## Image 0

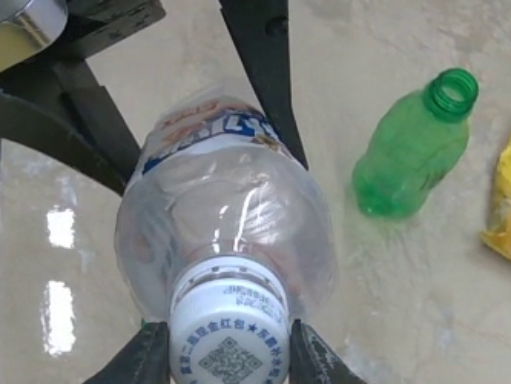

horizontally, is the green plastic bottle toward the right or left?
Right
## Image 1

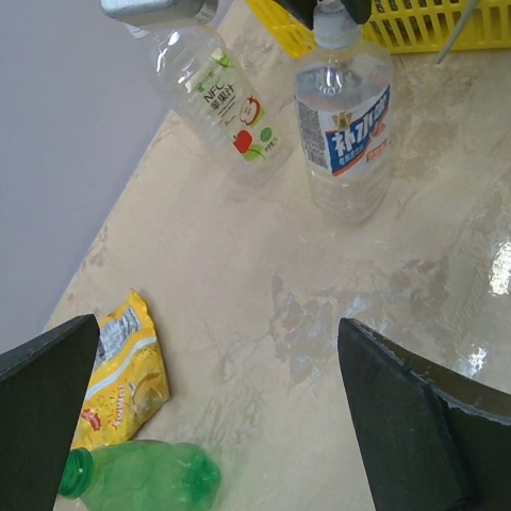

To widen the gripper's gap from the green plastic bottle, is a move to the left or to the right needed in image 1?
Right
